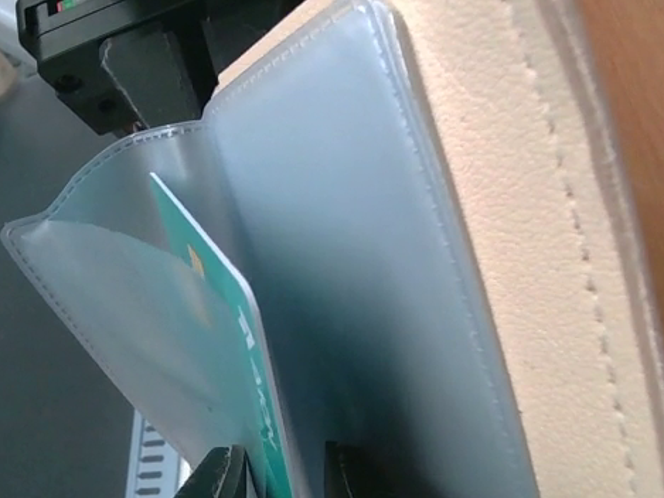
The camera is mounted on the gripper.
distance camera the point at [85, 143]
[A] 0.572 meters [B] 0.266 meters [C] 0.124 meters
A

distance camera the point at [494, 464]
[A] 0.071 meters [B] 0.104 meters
A

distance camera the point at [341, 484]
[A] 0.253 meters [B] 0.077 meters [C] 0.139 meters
B

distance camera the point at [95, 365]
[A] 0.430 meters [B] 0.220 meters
A

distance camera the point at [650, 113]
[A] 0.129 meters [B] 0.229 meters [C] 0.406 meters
C

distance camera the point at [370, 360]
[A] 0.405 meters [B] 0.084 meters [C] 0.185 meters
B

